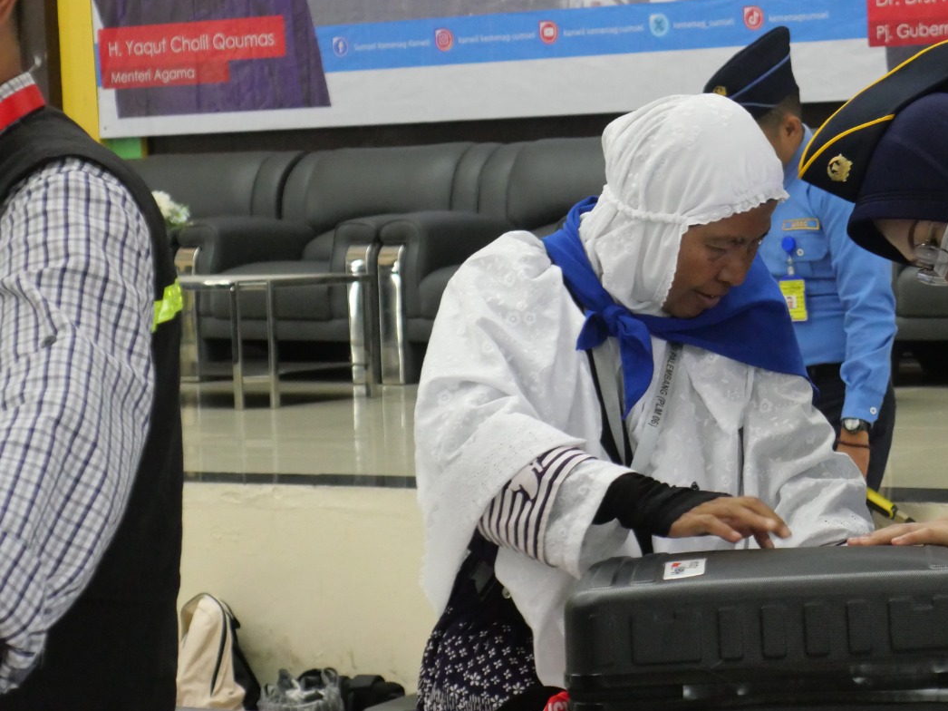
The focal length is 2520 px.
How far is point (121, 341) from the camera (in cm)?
202.2
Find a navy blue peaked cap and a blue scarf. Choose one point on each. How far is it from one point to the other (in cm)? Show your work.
Navy blue peaked cap: at (882, 107), depth ≈ 275.8 cm
Blue scarf: at (710, 331), depth ≈ 294.4 cm
Gap in the image plane ≈ 30.6 cm
Depth gap = 294.4 - 275.8 = 18.6 cm
Distance = √(gap in the image plane² + depth gap²) = √(30.6² + 18.6²) = 35.8 cm
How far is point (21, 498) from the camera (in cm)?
193.9
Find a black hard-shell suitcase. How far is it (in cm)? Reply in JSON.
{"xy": [817, 677], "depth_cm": 240.8}
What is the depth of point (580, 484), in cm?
266.7
